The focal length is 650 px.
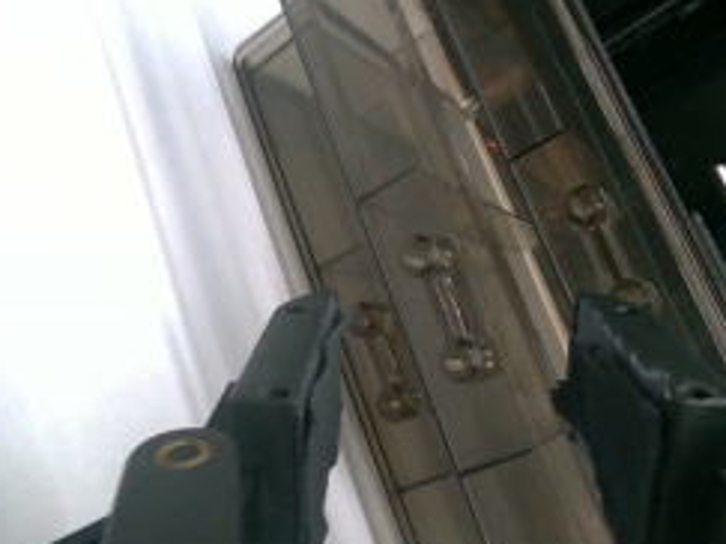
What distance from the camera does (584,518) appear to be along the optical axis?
151mm

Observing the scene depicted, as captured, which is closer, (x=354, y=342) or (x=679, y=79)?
(x=354, y=342)

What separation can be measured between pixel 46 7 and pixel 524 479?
0.166 meters

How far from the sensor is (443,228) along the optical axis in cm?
17.7

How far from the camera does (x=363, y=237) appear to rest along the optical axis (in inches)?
7.51

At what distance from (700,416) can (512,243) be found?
0.105 m

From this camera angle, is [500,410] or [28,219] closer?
[28,219]

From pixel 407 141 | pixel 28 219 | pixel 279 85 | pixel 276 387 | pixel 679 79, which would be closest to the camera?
pixel 276 387

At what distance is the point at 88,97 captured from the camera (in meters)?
0.163

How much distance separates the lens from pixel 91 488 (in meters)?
0.117

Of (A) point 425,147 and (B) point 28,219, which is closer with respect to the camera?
(B) point 28,219

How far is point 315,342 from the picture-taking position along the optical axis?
0.086 m

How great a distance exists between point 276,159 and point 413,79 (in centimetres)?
5.3

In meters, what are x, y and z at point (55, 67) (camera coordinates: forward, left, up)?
(0.158, 0.072, 0.048)

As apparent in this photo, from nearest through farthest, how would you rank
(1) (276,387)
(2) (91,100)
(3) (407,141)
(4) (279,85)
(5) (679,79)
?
(1) (276,387)
(2) (91,100)
(3) (407,141)
(4) (279,85)
(5) (679,79)

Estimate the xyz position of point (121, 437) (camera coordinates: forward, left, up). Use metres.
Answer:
(0.126, 0.046, -0.032)

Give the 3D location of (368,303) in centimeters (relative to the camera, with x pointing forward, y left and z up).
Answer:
(18.9, -0.2, -0.9)

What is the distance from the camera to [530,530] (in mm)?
159

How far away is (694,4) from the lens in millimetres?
1955

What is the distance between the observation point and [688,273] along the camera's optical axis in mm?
148

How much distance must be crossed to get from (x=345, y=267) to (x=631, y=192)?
8.3 centimetres

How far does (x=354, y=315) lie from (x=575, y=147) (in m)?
0.075
